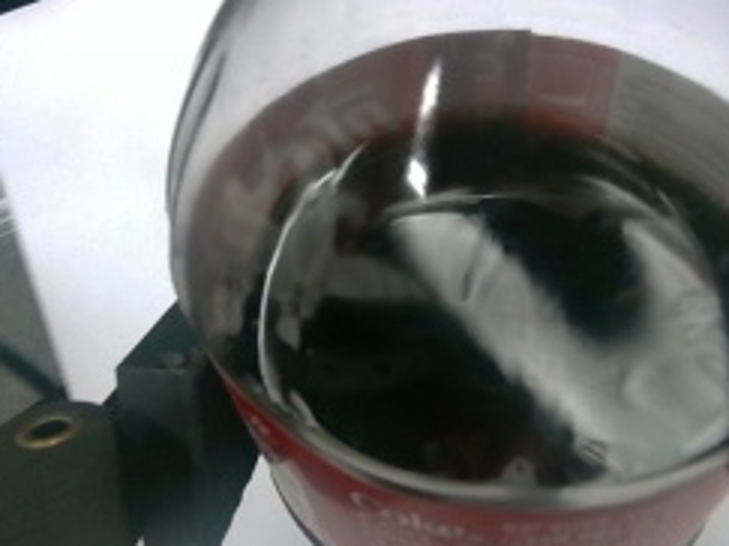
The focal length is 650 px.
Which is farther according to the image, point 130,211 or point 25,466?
point 130,211

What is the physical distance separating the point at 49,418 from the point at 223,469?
2.1 cm

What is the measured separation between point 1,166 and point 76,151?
1.37 inches

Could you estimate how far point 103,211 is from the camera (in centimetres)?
28.2

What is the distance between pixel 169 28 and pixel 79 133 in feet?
0.282

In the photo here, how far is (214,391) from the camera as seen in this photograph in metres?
0.081

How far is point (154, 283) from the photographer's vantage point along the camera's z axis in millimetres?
254

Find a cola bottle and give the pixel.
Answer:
[508,286]

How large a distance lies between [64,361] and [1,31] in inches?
9.70

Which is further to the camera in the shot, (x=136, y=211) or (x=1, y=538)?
(x=136, y=211)

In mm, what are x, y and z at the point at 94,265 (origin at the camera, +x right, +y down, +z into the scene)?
(-105, -3, 265)

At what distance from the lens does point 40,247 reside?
0.276 m

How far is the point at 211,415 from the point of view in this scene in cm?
8.0

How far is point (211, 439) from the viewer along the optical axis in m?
0.080

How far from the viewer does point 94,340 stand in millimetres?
242

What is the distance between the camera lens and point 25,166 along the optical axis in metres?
0.309

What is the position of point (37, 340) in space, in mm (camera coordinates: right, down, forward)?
(-450, 93, 947)

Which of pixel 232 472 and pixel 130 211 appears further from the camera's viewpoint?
pixel 130 211
